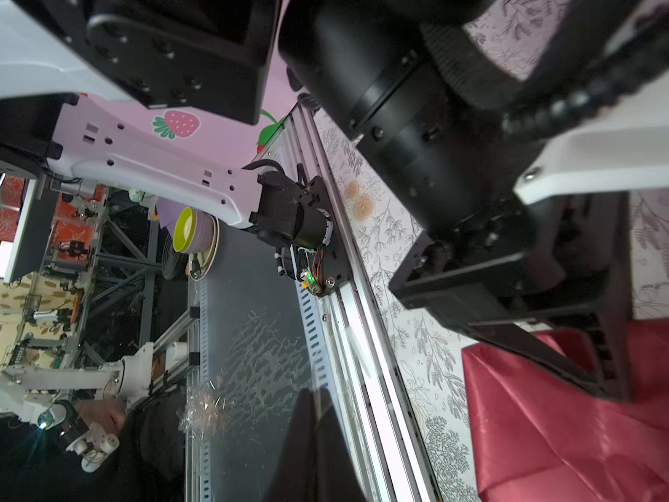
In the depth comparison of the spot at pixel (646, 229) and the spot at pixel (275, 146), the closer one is the spot at pixel (646, 229).
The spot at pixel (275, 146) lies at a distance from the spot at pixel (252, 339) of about 40.4 cm.
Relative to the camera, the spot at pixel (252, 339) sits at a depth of 54.7 cm.
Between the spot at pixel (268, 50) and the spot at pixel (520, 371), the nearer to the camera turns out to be the spot at pixel (268, 50).
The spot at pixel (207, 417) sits 56.5 cm from the camera.
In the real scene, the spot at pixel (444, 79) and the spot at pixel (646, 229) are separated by 24.7 cm, point to point.
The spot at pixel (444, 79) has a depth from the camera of 9.7 cm.
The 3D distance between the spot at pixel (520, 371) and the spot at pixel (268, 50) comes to 18.0 cm.
